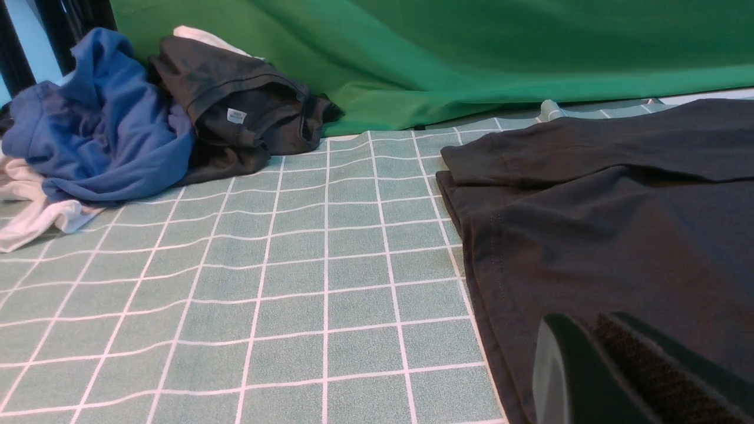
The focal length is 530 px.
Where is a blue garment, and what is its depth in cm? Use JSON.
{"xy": [101, 134], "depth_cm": 54.2}
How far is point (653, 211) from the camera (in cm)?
39.2
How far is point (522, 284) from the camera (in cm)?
35.5
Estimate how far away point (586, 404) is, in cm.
8.5
